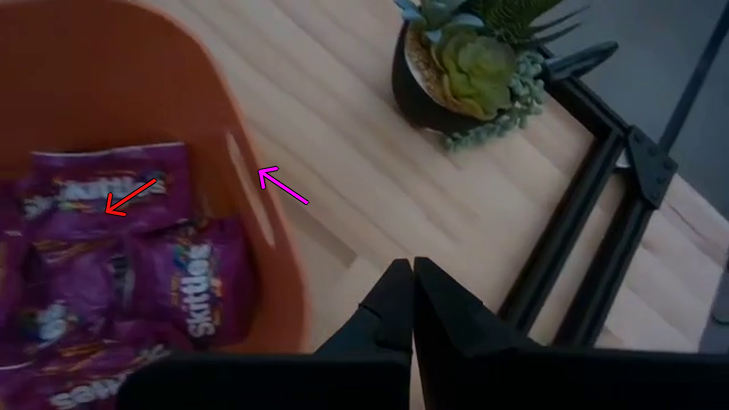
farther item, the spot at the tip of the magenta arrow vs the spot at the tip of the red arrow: the spot at the tip of the red arrow
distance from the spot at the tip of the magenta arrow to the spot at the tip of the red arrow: 117 mm
